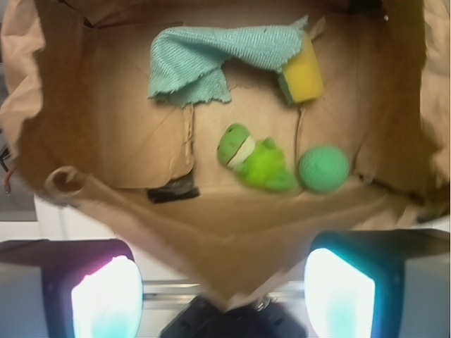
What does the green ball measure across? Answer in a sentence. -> The green ball is roughly 4.4 cm across.
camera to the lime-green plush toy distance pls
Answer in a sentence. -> In this image, the depth of the lime-green plush toy is roughly 21.1 cm.
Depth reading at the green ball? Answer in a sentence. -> The depth of the green ball is 20.3 cm.
